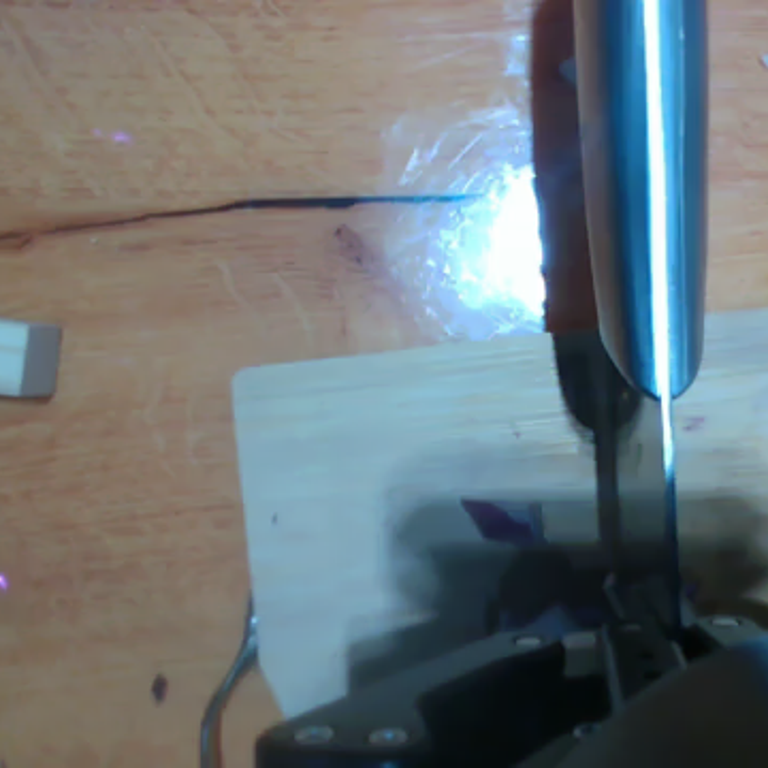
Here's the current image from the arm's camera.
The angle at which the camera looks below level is 84°.
